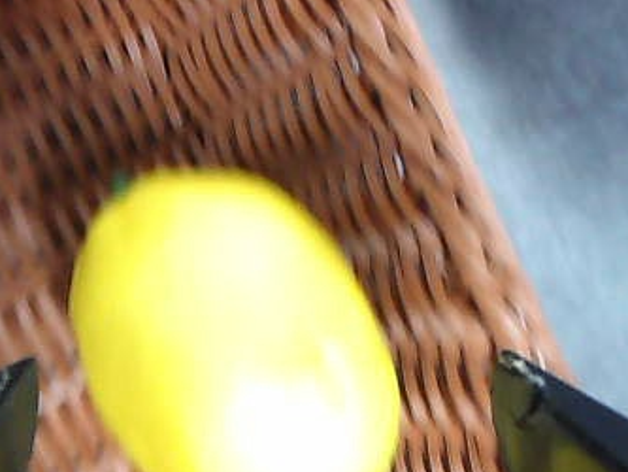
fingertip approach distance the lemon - 19 millimetres
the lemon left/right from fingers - left by 5 millimetres
